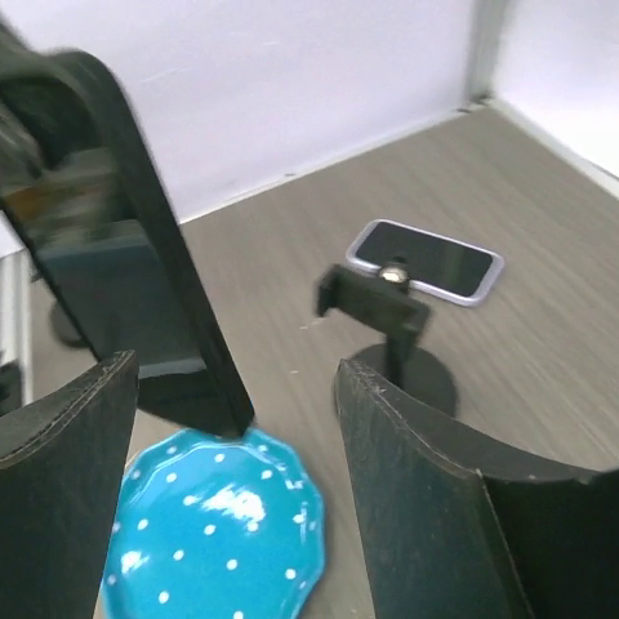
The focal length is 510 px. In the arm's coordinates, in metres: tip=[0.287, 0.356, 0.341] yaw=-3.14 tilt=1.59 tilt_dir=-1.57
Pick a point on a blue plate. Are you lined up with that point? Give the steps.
Blue plate: at (217, 529)
Going straight down, the gripper lands at: (322, 601)
Offset right in the picture ≈ -0.084 m
Offset up in the picture ≈ 0.056 m
Picture right, in the arm's axes = (cos(yaw), sin(yaw)) = (cos(-3.14), sin(-3.14)) = (-1.000, -0.002)
Picture up, in the arm's axes = (-sin(yaw), cos(yaw)) = (0.002, -1.000)
Move = offset right * picture right + offset up * picture up = -0.084 * (-1.000, -0.002) + 0.056 * (0.002, -1.000) = (0.084, -0.056) m
Target = tip + move = (0.287, 0.356) + (0.084, -0.056) = (0.371, 0.300) m
Distance to move = sqrt(0.084^2 + (-0.056)^2) = 0.101 m
Lined up (within 0.02 m)? 0.101 >= 0.02, so no
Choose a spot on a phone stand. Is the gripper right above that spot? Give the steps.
Phone stand: at (391, 316)
Going straight down, the gripper lands at: (322, 601)
Offset right in the picture ≈ 0.070 m
Offset up in the picture ≈ 0.125 m
Picture right, in the arm's axes = (cos(yaw), sin(yaw)) = (cos(-3.14), sin(-3.14)) = (-1.000, -0.002)
Picture up, in the arm's axes = (-sin(yaw), cos(yaw)) = (0.002, -1.000)
Move = offset right * picture right + offset up * picture up = 0.070 * (-1.000, -0.002) + 0.125 * (0.002, -1.000) = (-0.070, -0.125) m
Target = tip + move = (0.287, 0.356) + (-0.070, -0.125) = (0.217, 0.231) m
Distance to move = sqrt((-0.070)^2 + (-0.125)^2) = 0.143 m
Lined up (within 0.02 m)? 0.143 >= 0.02, so no
